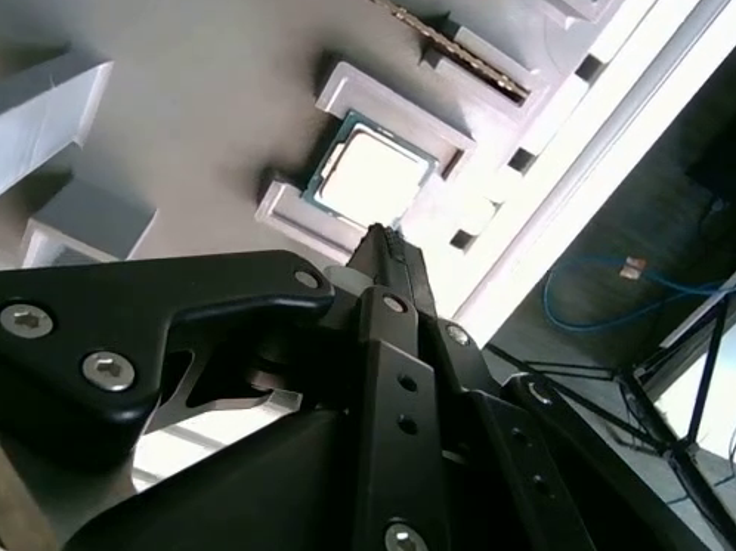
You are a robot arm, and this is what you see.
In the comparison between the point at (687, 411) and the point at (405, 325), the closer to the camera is the point at (405, 325).
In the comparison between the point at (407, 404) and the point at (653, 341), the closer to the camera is the point at (407, 404).
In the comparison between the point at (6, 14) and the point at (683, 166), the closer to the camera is the point at (6, 14).
